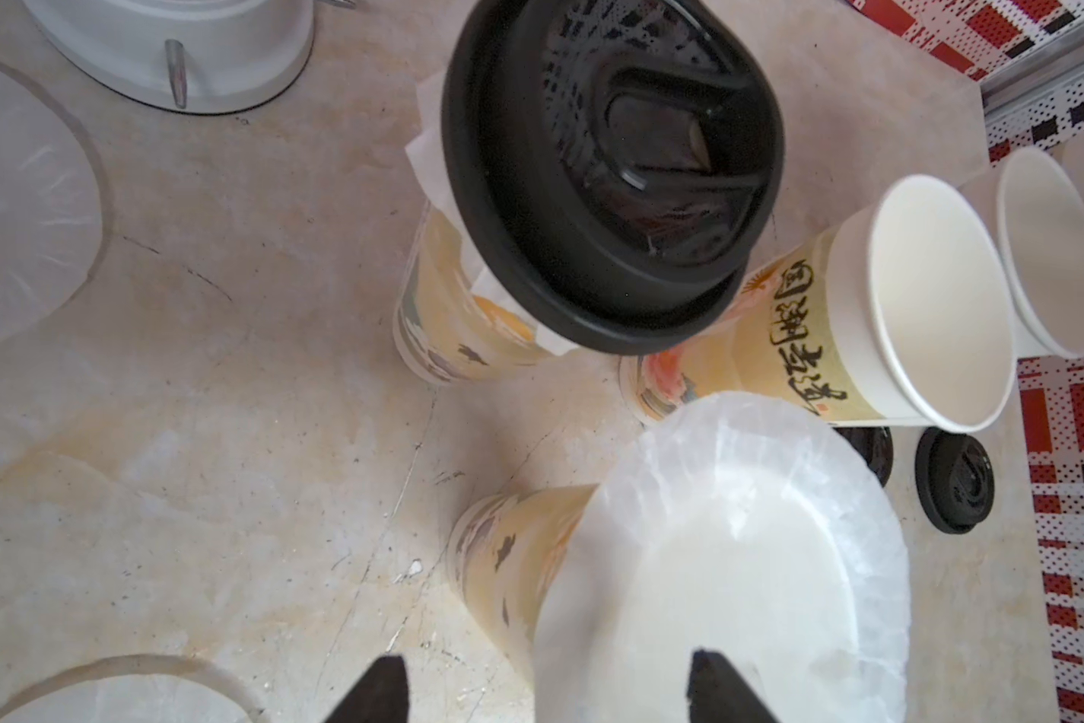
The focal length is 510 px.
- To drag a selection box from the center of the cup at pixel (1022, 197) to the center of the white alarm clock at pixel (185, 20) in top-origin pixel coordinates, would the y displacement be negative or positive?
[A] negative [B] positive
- [A]
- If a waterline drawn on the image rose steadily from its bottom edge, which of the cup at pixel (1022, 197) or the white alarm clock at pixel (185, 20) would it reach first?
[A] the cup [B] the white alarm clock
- [A]
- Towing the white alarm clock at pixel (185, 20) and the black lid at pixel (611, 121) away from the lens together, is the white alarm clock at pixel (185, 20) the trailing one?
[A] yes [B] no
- [B]
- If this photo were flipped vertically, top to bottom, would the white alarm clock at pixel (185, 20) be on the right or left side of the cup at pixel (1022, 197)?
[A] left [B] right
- [A]
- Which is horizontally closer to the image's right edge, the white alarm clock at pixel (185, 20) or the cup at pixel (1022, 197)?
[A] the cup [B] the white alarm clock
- [A]
